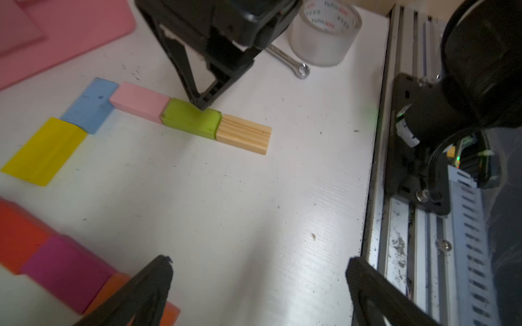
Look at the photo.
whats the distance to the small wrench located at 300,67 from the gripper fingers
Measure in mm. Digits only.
253
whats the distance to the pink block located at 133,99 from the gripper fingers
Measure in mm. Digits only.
215
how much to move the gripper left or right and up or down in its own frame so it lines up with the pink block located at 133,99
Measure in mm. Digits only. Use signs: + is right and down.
-143, -55
